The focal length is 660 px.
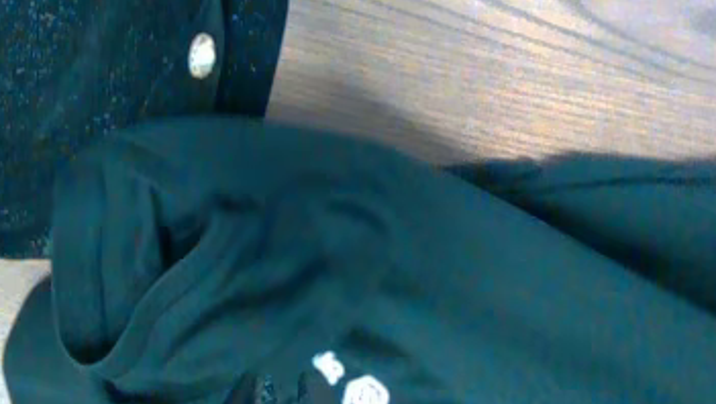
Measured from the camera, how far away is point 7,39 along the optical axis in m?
0.32

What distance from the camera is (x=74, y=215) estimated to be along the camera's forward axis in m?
0.31

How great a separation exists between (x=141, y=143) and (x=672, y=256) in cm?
32.9

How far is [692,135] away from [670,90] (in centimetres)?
3.4

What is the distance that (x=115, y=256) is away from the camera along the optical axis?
31.3 centimetres

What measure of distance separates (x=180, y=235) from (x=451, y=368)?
6.21 inches

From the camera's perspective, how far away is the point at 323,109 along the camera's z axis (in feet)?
1.37

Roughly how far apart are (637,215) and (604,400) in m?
0.13

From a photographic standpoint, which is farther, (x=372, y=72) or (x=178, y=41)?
(x=372, y=72)

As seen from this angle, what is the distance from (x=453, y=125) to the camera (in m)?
0.44

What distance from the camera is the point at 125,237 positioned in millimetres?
313

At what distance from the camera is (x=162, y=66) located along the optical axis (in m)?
0.33

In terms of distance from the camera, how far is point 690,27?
501 millimetres

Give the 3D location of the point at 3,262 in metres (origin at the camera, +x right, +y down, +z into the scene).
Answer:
(-0.197, 0.034, 0.347)

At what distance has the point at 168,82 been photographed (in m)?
0.33

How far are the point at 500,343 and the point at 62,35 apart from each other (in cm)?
27.8

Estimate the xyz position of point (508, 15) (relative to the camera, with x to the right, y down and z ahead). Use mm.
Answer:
(102, -129, 467)

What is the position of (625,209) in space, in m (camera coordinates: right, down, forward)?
(0.165, 0.004, 0.440)

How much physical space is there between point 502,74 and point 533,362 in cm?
19.3
